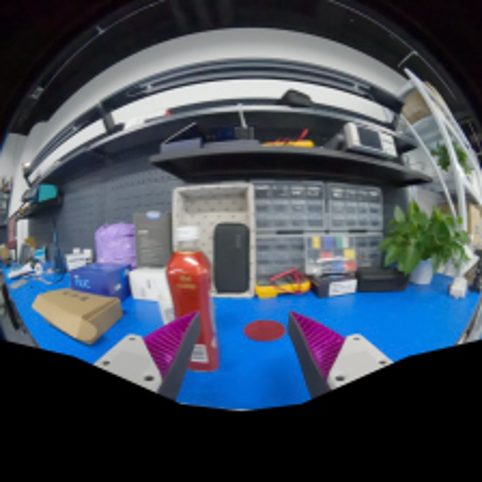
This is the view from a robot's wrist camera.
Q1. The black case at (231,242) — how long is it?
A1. 20.9 cm

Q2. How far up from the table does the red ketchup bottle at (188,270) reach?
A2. 21.8 cm

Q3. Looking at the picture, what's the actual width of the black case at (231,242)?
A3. 10.6 cm

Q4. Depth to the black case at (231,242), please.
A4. 56.7 cm

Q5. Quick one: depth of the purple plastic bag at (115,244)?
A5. 60.6 cm

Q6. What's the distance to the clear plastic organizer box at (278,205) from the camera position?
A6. 65.2 cm

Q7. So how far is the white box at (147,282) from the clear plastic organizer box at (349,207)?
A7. 76.6 cm

